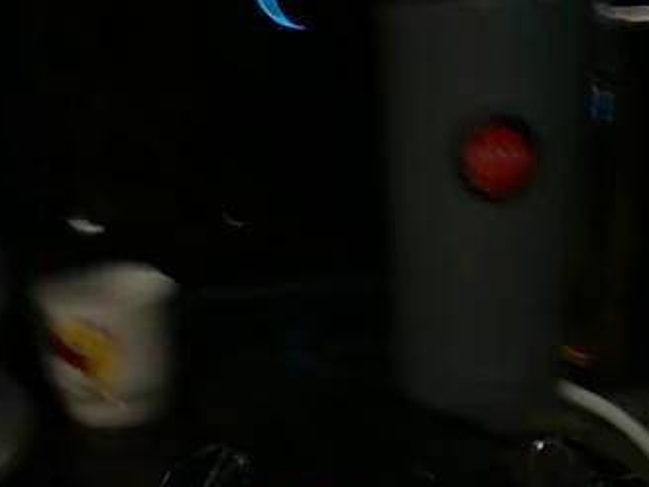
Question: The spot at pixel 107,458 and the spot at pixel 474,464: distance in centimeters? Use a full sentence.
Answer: The direct distance between the spot at pixel 107,458 and the spot at pixel 474,464 works out to 21.0 centimeters.

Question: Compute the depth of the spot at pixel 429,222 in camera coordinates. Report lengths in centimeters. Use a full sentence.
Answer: Looking through the camera, the spot at pixel 429,222 is about 46.6 centimeters away.

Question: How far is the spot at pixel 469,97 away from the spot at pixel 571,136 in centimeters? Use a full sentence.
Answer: The straight-line distance between the spot at pixel 469,97 and the spot at pixel 571,136 is 6.4 centimeters.

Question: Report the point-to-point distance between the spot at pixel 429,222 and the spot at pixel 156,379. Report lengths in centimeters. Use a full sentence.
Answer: The vector from the spot at pixel 429,222 to the spot at pixel 156,379 has a length of 19.8 centimeters.

